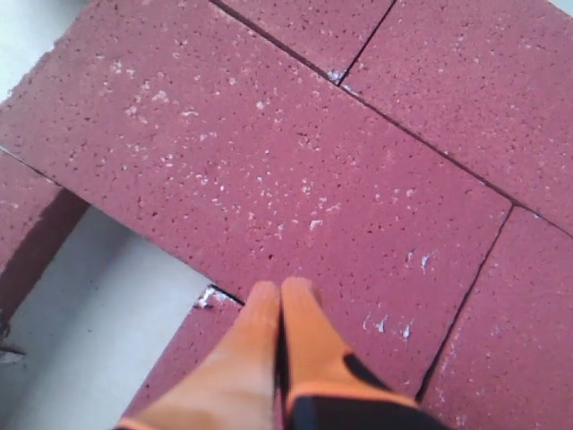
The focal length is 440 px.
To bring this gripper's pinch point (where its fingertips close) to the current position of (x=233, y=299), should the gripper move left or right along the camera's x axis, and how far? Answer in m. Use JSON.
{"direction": "left", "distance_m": 0.024}

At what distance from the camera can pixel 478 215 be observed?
22.9 cm

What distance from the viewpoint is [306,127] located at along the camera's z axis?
0.23m

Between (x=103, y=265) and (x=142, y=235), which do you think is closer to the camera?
(x=142, y=235)

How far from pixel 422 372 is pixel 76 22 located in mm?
239

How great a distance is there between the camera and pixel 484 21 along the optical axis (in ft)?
0.82

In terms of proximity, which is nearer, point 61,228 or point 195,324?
point 195,324

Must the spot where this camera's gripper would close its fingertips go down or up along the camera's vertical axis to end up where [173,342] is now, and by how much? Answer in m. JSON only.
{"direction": "down", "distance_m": 0.034}

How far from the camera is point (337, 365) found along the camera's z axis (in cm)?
7.8

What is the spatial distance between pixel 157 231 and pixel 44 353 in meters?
0.10

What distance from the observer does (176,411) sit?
6.1cm

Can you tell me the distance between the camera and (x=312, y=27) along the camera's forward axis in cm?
23.6

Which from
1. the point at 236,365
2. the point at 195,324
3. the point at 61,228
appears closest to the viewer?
the point at 236,365

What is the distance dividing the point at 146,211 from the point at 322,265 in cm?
8.8

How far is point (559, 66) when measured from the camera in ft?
0.82

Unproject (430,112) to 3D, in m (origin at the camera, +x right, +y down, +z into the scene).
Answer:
(0.077, -0.045, 0.236)

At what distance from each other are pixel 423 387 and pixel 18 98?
0.770 feet

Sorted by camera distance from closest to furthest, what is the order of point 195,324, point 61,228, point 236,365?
point 236,365 < point 195,324 < point 61,228

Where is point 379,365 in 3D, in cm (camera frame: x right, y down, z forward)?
(4.4, 7.9, 20.9)

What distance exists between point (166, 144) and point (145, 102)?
2.4cm

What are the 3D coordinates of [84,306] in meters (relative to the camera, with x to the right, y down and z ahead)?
(-0.109, 0.060, 0.243)

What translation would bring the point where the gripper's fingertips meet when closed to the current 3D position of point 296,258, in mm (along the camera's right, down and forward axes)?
(6, -2, 93)

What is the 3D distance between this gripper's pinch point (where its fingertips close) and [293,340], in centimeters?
3.3

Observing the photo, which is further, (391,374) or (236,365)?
(391,374)

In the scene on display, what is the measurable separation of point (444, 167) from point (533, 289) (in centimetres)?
7.5

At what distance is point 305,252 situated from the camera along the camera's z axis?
21.5 centimetres

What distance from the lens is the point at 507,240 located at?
22.8 cm
